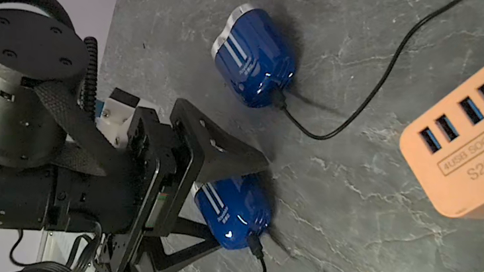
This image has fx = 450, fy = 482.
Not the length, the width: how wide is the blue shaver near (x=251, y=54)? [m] A gripper closing on the blue shaver near (x=251, y=54) needs an opening of about 0.050 m.
